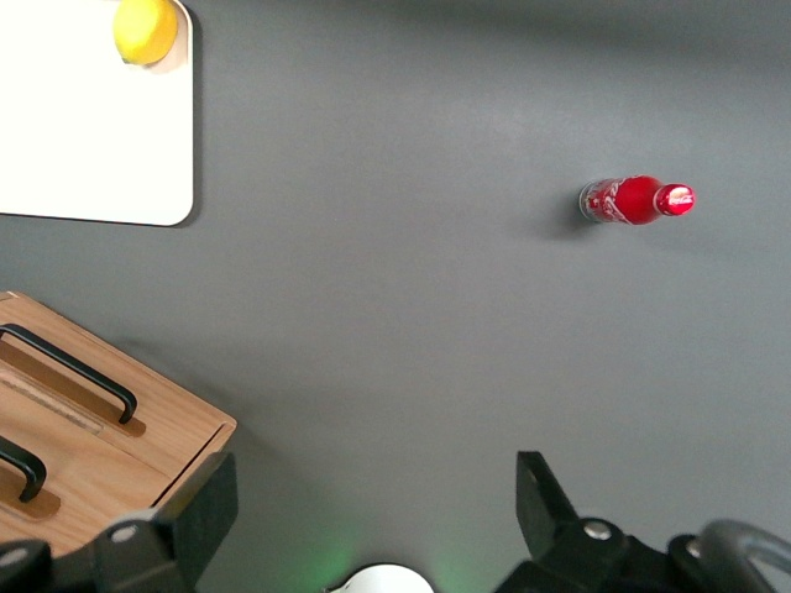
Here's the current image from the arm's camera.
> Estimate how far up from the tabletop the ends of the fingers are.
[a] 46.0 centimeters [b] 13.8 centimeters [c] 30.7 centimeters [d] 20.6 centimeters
a
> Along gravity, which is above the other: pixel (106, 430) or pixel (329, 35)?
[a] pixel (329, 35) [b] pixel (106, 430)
b
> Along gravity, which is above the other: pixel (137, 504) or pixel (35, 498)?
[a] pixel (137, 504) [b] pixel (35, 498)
b
